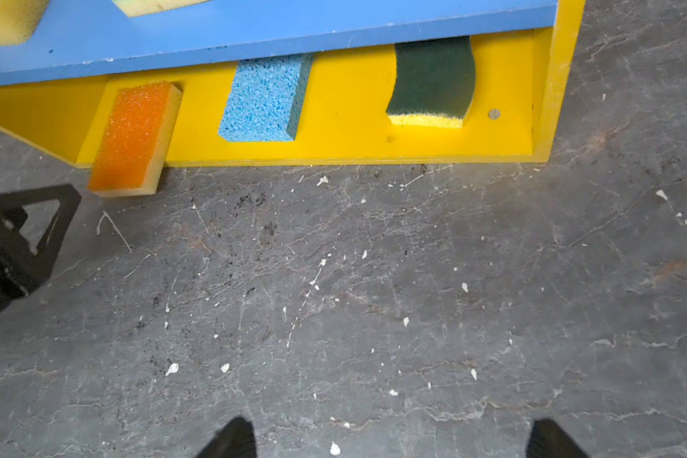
> Give me a length estimate for the rectangular orange foam sponge at <131, 154>. In centimetres, please. Roughly is fine. Reply in plain English.
Taking its longest dimension, the rectangular orange foam sponge at <131, 154> measures about 12 cm.
> How far away from the viewer does the blue sponge at <269, 80> sit? In centimetres, please. Roughly is fine. Reply in plain English.
From the look of it, the blue sponge at <269, 80> is 37 cm from the camera.
> What's the depth of the rectangular orange foam sponge at <131, 154> in this frame? In centimetres, please. Roughly is fine. Reply in plain English.
The camera depth at the rectangular orange foam sponge at <131, 154> is 39 cm.
